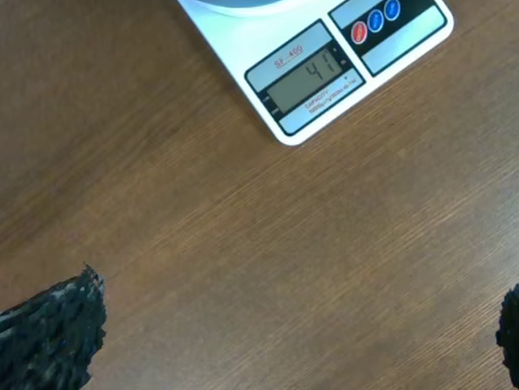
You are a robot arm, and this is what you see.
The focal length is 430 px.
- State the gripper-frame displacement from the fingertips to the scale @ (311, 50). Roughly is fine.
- 0 cm right, 0 cm up and 23 cm forward.
